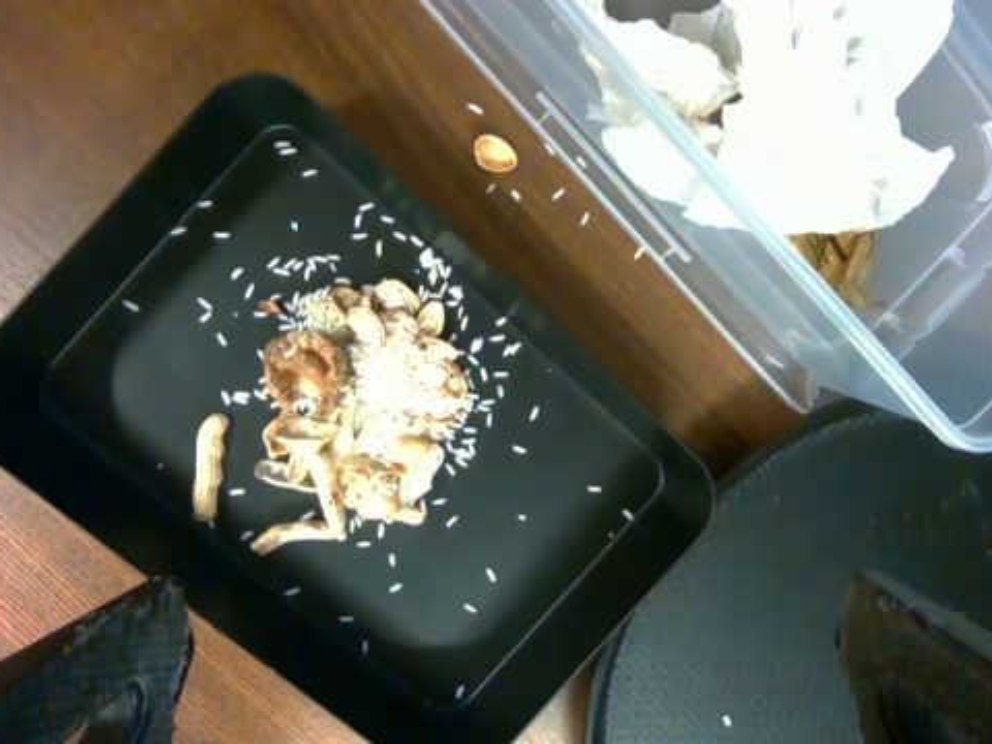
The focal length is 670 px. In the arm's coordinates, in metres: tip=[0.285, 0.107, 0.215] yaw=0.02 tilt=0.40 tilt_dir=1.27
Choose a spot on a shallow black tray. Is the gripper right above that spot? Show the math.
Shallow black tray: pixel (44, 393)
Spot straight below the gripper: (457, 410)
Gap right in the picture ≈ -0.181 m
Gap up in the picture ≈ 0.009 m
Picture right, in the arm's axes = (cos(yaw), sin(yaw)) = (cos(0.02), sin(0.02)) = (1.000, 0.020)
Picture up, in the arm's axes = (-sin(yaw), cos(yaw)) = (-0.020, 1.000)
Move = gap right * picture right + gap up * picture up = -0.181 * (1.000, 0.020) + 0.009 * (-0.020, 1.000) = (-0.181, 0.005) m
Target = tip + move = (0.285, 0.107) + (-0.181, 0.005) = (0.104, 0.112) m
Distance to move = sqrt((-0.181)^2 + 0.005^2) = 0.181 m
Lined up (within 0.02 m)? 0.181 >= 0.02, so no
